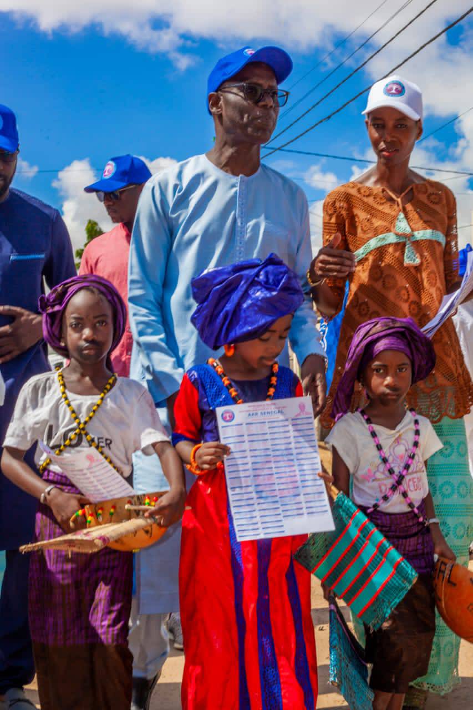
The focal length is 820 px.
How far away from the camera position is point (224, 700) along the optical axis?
306cm

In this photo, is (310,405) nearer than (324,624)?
Yes

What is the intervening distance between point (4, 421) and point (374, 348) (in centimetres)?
182

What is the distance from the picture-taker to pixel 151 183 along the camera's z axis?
12.2ft

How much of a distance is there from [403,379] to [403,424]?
0.21 m

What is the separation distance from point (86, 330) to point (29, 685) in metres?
2.24

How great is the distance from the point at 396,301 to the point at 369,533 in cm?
120

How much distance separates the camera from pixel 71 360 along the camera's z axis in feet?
11.2

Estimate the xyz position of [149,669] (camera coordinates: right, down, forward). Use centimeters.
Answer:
(-39, 142, 371)

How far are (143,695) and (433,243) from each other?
2501 millimetres

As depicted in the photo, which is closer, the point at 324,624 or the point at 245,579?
the point at 245,579

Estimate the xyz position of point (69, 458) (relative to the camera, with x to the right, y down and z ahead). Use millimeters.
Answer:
(-605, 375, 2984)

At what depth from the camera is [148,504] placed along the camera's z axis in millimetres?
3115

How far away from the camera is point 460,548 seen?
12.9 ft

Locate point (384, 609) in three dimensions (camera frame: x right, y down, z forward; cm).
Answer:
(58, 100, 324)

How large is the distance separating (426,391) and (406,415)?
1.07ft

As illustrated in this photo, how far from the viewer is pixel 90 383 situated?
11.0ft

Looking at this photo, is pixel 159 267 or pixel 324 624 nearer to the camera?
pixel 159 267

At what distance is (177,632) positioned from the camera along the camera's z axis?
5027mm

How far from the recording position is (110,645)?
3162 millimetres

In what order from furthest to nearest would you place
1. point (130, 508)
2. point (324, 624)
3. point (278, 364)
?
point (324, 624) > point (278, 364) > point (130, 508)

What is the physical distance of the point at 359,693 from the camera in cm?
345

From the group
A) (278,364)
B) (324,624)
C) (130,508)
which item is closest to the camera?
(130,508)
